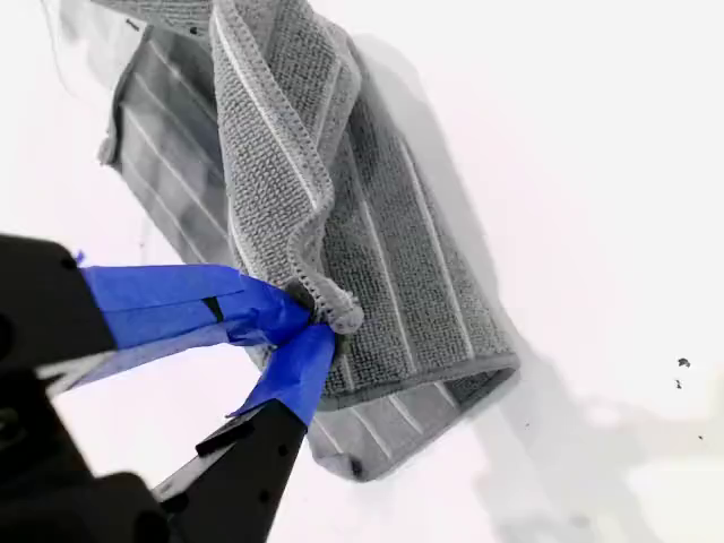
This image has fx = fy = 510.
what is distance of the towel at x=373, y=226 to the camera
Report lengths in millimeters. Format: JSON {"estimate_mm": 218}
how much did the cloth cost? Can't tell from a photo.
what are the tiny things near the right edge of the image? They're small dark specks on the white surface.
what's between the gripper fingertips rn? A fold of the gray cloth is pinched between the fingertips.
